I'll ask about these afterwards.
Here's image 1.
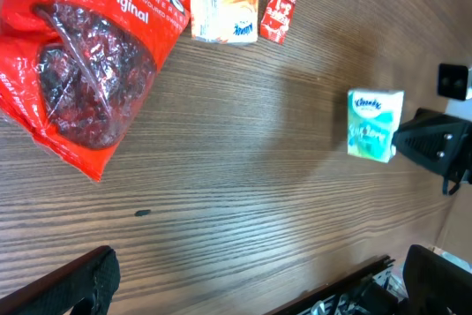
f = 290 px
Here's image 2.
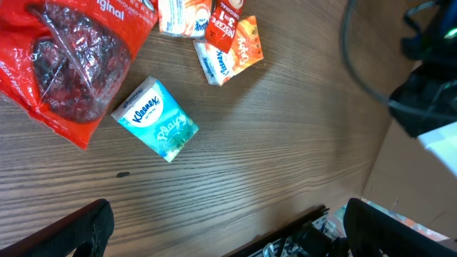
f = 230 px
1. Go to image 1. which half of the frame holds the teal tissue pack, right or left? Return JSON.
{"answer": "right"}
